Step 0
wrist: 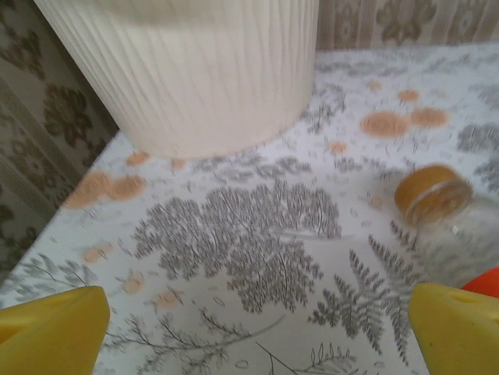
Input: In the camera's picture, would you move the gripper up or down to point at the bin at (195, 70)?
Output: up
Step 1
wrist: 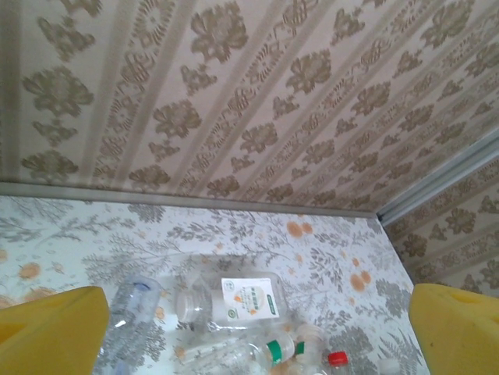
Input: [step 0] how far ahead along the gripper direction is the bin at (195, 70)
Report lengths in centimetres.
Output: 15.3 cm
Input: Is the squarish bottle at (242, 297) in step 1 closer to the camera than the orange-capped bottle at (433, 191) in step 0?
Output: no
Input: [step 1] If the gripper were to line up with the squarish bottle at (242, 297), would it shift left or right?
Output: left
